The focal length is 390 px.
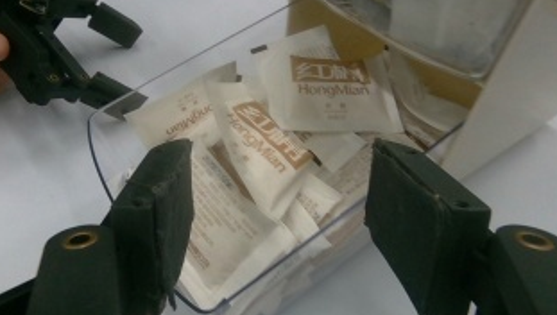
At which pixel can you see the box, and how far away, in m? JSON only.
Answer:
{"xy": [527, 52], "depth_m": 0.150}

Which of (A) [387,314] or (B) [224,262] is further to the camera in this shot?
(A) [387,314]

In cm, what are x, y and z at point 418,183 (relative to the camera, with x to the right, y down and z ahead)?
(2.9, 0.5, 8.3)

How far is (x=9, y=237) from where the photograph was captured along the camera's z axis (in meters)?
0.207

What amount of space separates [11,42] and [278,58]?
0.155 metres

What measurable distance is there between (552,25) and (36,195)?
0.875 ft

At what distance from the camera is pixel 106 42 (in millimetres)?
331

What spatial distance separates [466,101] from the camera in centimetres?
19.2

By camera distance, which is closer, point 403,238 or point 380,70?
point 403,238

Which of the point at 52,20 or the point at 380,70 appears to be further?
the point at 52,20

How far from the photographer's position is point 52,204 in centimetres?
22.2

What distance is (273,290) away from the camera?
170 mm

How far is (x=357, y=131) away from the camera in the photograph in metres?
0.201

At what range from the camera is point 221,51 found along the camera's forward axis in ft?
0.694

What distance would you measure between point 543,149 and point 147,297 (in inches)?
11.27

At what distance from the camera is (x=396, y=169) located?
3.61 inches

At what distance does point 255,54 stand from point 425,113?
0.318 feet

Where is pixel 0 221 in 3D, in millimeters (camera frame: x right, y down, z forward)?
(-161, 37, 213)
